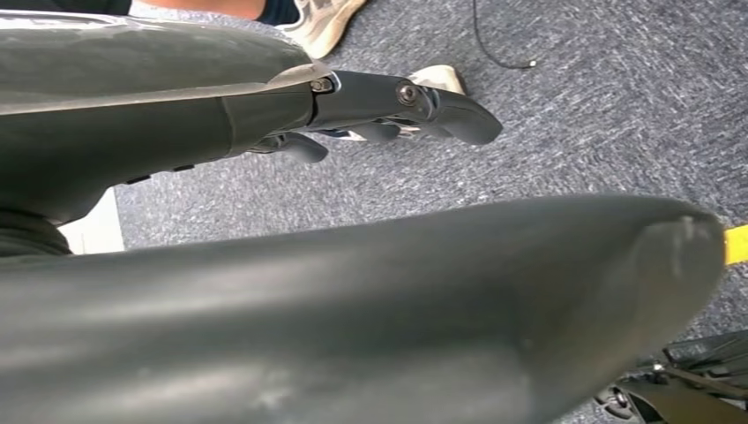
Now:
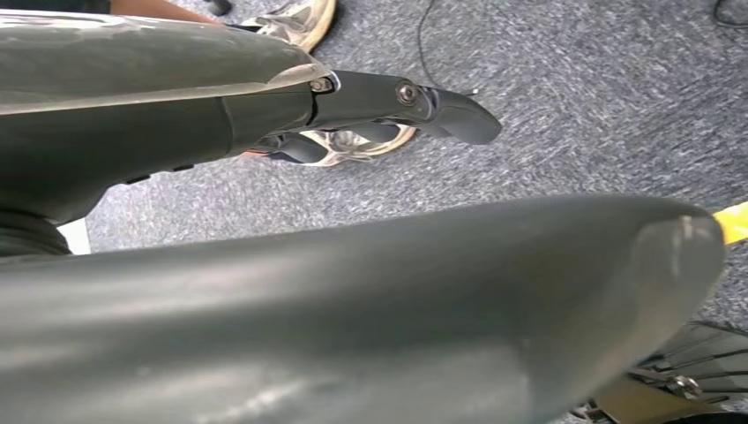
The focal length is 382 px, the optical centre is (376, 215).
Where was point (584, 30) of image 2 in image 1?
out of view
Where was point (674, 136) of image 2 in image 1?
out of view
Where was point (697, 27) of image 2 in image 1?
out of view
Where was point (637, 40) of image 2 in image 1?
[734, 6]
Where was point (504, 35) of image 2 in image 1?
[571, 1]
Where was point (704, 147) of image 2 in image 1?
out of view
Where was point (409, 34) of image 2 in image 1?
out of view
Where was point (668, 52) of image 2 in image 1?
out of view
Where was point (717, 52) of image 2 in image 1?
out of view
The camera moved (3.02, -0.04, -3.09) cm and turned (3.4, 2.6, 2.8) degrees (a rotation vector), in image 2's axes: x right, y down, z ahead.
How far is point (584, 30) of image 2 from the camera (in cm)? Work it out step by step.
Match in image 1: out of view, so can't triangulate
Estimated depth ≈ 49.6 cm
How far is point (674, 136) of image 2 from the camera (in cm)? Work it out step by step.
Match in image 1: out of view, so can't triangulate
Estimated depth ≈ 44.6 cm
